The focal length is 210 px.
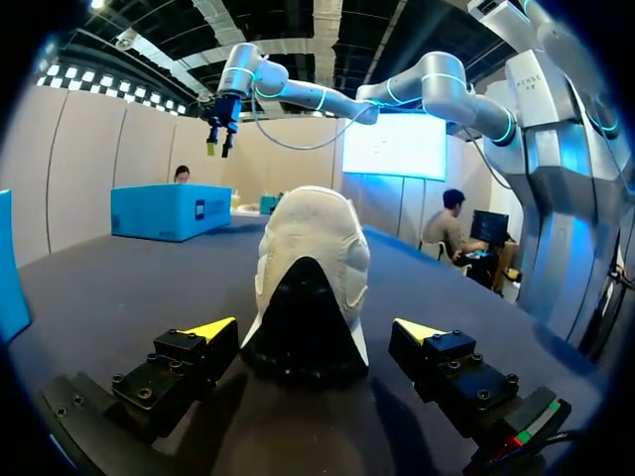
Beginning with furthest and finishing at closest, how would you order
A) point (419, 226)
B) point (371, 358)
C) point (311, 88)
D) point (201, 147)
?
point (201, 147), point (419, 226), point (311, 88), point (371, 358)

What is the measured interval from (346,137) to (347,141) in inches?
1.96

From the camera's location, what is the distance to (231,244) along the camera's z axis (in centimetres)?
46.6

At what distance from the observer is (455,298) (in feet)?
0.834

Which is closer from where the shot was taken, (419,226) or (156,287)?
(156,287)

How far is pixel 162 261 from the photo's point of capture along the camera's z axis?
0.978 feet

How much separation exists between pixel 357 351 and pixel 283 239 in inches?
3.41

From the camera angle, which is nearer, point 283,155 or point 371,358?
point 371,358

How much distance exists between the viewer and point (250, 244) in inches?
19.04

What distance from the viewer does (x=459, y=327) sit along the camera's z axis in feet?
0.594

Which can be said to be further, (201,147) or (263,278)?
(201,147)

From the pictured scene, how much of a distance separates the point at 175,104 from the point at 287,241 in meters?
6.411

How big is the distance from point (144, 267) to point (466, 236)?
2989mm

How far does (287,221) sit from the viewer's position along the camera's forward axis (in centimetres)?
11.3

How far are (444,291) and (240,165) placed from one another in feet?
9.035

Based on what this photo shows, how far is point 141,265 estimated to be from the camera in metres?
0.262

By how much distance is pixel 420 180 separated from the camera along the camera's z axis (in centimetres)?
200.2

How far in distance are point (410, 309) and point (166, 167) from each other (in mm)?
2756

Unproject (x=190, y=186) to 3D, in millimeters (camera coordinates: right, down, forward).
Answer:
(-313, -139, 441)

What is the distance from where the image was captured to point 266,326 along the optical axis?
11.2 centimetres

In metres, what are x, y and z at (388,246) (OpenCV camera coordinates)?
(0.213, 0.010, 0.594)

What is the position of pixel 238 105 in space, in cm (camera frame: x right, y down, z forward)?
(-22.8, -40.5, 49.2)

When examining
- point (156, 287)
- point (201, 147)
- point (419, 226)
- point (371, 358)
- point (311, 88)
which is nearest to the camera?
point (371, 358)
